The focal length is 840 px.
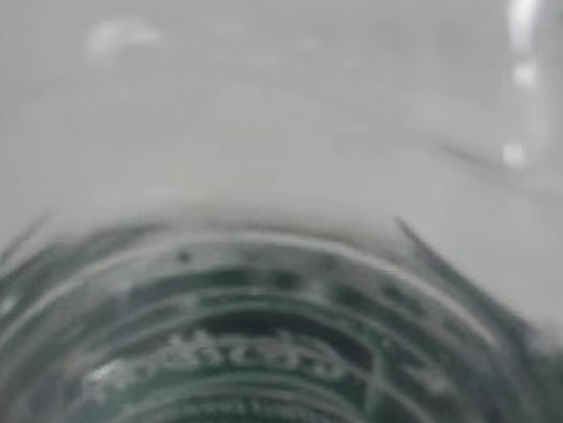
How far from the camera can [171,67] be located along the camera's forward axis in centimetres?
32.6

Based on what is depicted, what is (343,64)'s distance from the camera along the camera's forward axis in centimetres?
34.2

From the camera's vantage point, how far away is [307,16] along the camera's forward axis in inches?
14.77

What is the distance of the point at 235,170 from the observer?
0.27 m

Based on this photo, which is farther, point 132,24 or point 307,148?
point 132,24

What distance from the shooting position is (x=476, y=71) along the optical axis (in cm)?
34.8

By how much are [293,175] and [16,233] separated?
8.9 centimetres

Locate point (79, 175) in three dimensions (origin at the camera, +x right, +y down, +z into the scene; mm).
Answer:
(-64, -11, 261)

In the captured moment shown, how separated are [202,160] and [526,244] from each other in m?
0.10

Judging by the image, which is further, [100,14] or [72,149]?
[100,14]

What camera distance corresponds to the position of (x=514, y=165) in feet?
0.94

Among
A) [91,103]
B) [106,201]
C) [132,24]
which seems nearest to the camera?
[106,201]

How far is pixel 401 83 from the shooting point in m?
0.33

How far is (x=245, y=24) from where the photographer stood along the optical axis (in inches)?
14.31

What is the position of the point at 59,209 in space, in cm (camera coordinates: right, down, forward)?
(-6.6, 0.0, 24.4)

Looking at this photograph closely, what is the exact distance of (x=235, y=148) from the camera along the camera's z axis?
0.921 ft

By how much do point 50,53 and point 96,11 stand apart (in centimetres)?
4.5

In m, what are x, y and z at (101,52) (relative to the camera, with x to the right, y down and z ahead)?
(-0.072, -0.064, 0.333)

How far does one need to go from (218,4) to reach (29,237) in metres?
0.18

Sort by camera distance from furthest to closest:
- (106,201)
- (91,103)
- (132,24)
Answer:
(132,24)
(91,103)
(106,201)

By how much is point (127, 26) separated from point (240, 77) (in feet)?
0.21
